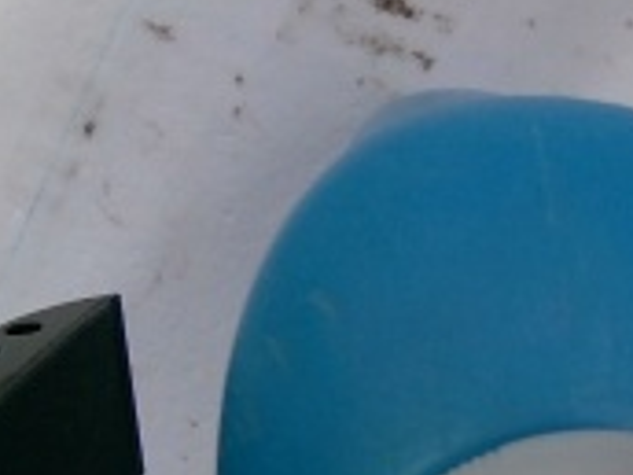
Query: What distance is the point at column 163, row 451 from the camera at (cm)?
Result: 23.2
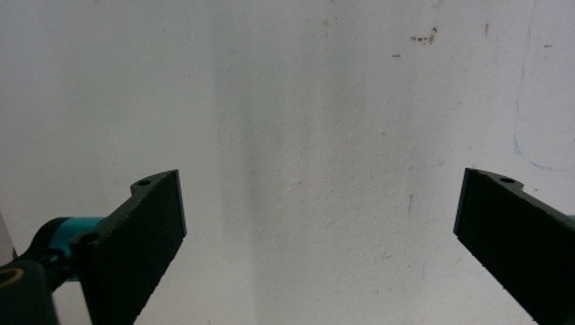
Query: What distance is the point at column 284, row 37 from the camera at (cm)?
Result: 14.7
